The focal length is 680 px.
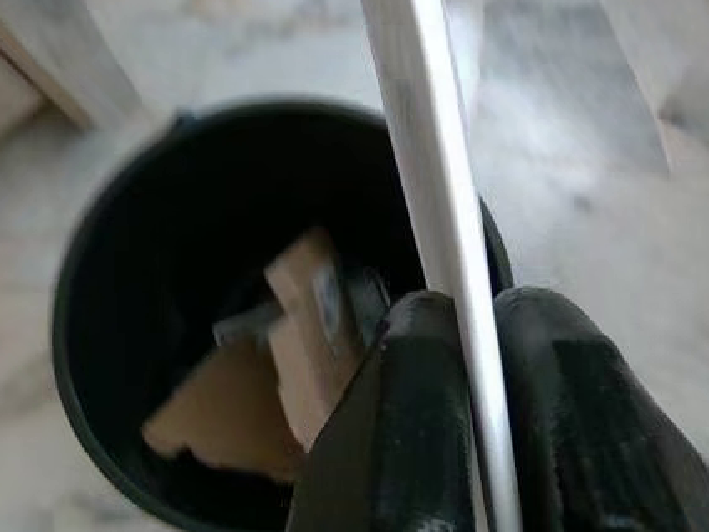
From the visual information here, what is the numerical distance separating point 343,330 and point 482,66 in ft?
1.326

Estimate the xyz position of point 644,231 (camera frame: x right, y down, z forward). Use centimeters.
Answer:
(32.9, -3.9, 74.2)

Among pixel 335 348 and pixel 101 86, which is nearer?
pixel 335 348

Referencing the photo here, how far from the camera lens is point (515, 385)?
6.8 centimetres

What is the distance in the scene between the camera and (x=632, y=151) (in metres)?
0.764

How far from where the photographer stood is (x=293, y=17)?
31.88 inches

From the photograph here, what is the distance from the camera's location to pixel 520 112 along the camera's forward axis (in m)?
0.771

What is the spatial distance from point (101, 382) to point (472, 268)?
410mm

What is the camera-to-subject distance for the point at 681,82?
0.782m

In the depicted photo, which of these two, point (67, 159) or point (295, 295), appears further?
point (67, 159)

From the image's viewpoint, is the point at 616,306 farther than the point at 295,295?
Yes

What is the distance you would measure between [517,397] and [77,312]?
40.1cm

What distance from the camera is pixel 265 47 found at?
2.639ft

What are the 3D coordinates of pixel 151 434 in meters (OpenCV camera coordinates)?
(-0.132, 0.110, 0.460)

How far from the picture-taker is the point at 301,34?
805mm

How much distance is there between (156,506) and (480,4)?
65.8cm

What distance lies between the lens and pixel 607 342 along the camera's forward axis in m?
0.071

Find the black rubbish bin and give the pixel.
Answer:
[132,301]
